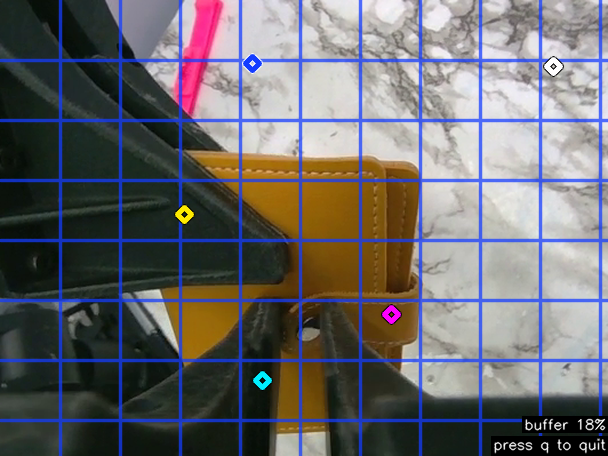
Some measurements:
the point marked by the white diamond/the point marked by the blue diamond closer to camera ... the point marked by the white diamond
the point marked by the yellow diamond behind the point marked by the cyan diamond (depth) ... 3.9 centimetres
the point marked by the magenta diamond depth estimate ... 14.1 centimetres
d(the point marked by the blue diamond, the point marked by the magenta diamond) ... 38.9 centimetres
